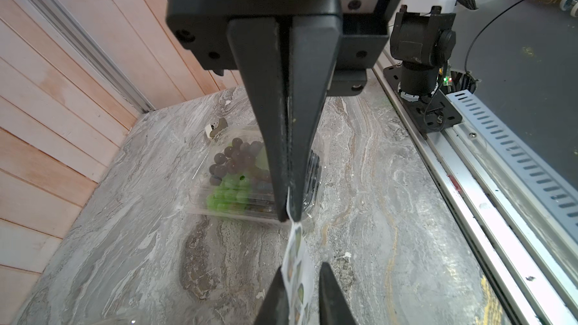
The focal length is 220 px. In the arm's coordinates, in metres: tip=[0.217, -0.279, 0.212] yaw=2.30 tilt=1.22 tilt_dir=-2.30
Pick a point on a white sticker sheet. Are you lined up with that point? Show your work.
White sticker sheet: pixel (294, 253)
Going straight down, the gripper lands at: (304, 272)
Gap right in the image ≈ 0.002 m
Gap up in the image ≈ 0.002 m
Image right, in the arm's axes = (cos(yaw), sin(yaw)) = (cos(2.30), sin(2.30)) = (-0.666, 0.746)
Image up, in the arm's axes = (-sin(yaw), cos(yaw)) = (-0.746, -0.666)
Move = gap right × image right + gap up × image up = 0.002 × (-0.666, 0.746) + 0.002 × (-0.746, -0.666) = (-0.003, 0.000) m
New position = tip + move = (0.217, -0.279) + (-0.003, 0.000) = (0.214, -0.279) m
Length of the move = √((-0.003)² + 0.000²) = 0.003 m
Lined up (within 0.02 m)? 0.003 < 0.02, so yes
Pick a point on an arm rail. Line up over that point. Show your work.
Arm rail: pixel (468, 159)
Going straight down, the gripper lands at: (304, 272)
Gap right in the image ≈ 0.191 m
Gap up in the image ≈ 0.174 m
Image right, in the arm's axes = (cos(yaw), sin(yaw)) = (cos(2.30), sin(2.30)) = (-0.666, 0.746)
Image up, in the arm's axes = (-sin(yaw), cos(yaw)) = (-0.746, -0.666)
Move = gap right × image right + gap up × image up = 0.191 × (-0.666, 0.746) + 0.174 × (-0.746, -0.666) = (-0.257, 0.027) m
New position = tip + move = (0.217, -0.279) + (-0.257, 0.027) = (-0.040, -0.252) m
Length of the move = √((-0.257)² + 0.027²) = 0.258 m
Lined up already (within 0.02 m)? 0.258 ≥ 0.02, so no
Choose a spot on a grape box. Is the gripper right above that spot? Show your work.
Grape box: pixel (234, 180)
Going straight down, the gripper lands at: (304, 272)
Gap right in the image ≈ -0.146 m
Gap up in the image ≈ 0.160 m
Image right, in the arm's axes = (cos(yaw), sin(yaw)) = (cos(2.30), sin(2.30)) = (-0.666, 0.746)
Image up, in the arm's axes = (-sin(yaw), cos(yaw)) = (-0.746, -0.666)
Move = gap right × image right + gap up × image up = -0.146 × (-0.666, 0.746) + 0.160 × (-0.746, -0.666) = (-0.022, -0.215) m
New position = tip + move = (0.217, -0.279) + (-0.022, -0.215) = (0.195, -0.494) m
Length of the move = √((-0.022)² + (-0.215)²) = 0.216 m
Lined up (within 0.02 m)? 0.216 ≥ 0.02, so no
